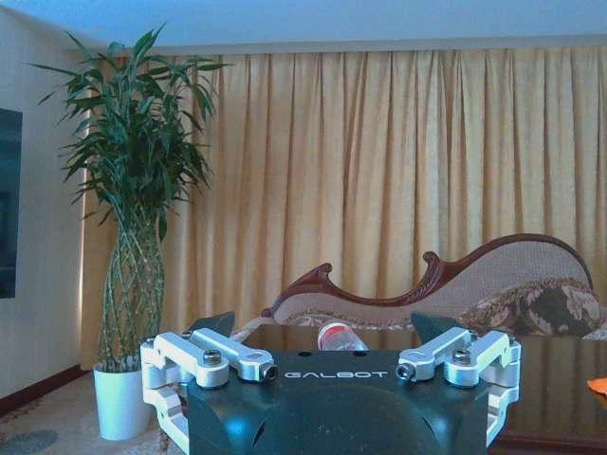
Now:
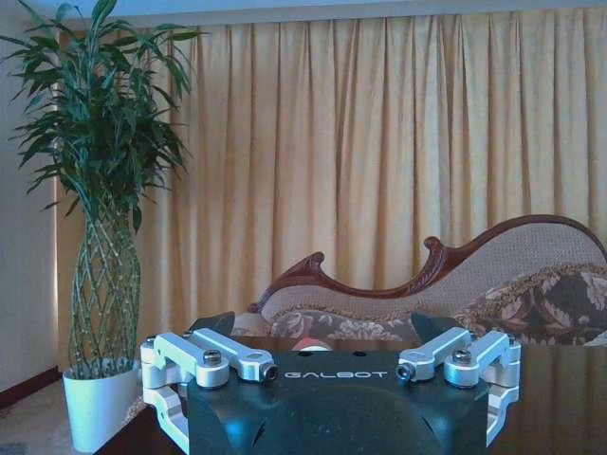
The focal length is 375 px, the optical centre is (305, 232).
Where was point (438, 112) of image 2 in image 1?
[438, 137]
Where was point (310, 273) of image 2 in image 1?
[319, 282]
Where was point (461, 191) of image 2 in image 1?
[458, 210]
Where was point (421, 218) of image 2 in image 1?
[421, 234]
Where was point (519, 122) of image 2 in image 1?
[512, 148]
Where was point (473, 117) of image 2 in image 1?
[470, 142]
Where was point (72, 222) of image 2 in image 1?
[103, 230]
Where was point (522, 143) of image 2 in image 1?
[515, 167]
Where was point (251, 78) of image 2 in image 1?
[268, 103]
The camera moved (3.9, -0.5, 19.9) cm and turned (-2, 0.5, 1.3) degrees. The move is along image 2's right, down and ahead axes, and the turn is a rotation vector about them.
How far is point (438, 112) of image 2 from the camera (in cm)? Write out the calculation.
Match in image 1: (438, 137)
Lens distortion: small
Without the rotation = (438, 137) rotated by (2, -0.5, -1.3) degrees = (433, 120)
Disparity in y = 120 − 112 = 8 px, too small to triangulate
Estimated depth ≈ 230.1 cm
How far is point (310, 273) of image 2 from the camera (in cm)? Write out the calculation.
Match in image 1: (319, 282)
Lens distortion: small
Without the rotation = (319, 282) rotated by (2, -0.5, -1.3) degrees = (317, 268)
Disparity in x = 317 − 310 = 7 px, too small to triangulate
Estimated depth ≈ 183.8 cm
